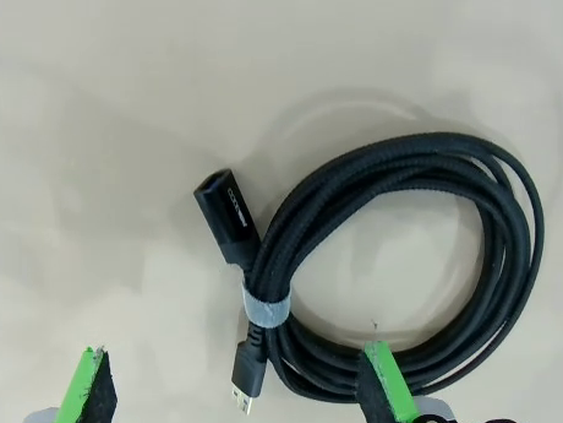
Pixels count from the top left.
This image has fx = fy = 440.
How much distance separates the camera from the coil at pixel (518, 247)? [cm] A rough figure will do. It's about 16 cm away.
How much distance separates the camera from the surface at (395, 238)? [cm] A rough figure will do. It's about 18 cm away.
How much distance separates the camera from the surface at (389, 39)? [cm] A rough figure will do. It's about 15 cm away.
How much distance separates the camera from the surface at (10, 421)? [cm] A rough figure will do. It's about 19 cm away.
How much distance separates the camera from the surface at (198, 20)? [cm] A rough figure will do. It's about 14 cm away.
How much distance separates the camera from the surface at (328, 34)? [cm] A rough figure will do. It's about 14 cm away.
